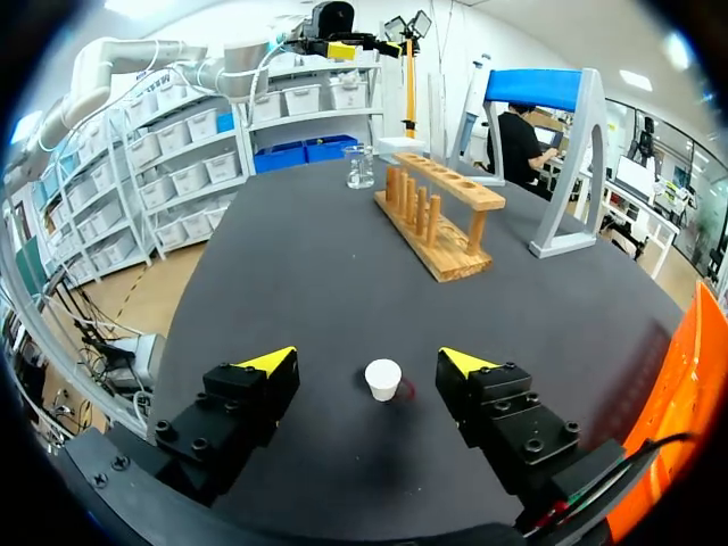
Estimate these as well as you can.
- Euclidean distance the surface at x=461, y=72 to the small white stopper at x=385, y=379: 321.4 cm
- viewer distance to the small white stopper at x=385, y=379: 12.9 cm
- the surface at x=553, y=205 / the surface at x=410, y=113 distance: 189.1 cm
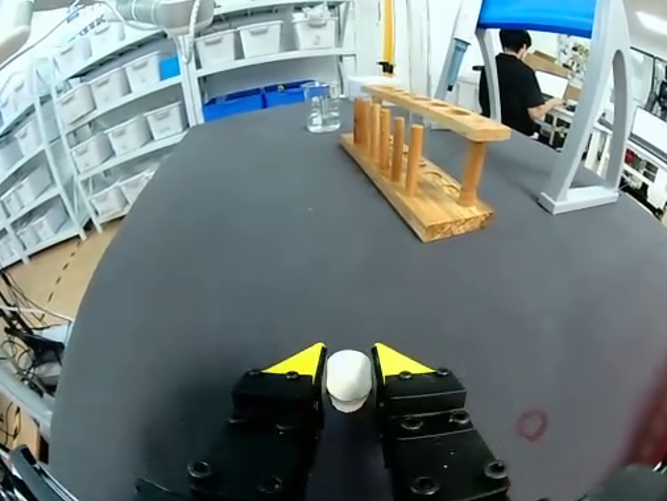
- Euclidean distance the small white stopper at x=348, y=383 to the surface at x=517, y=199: 25.4 cm
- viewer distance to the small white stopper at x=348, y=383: 9.0 cm
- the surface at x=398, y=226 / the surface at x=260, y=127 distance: 43.3 cm
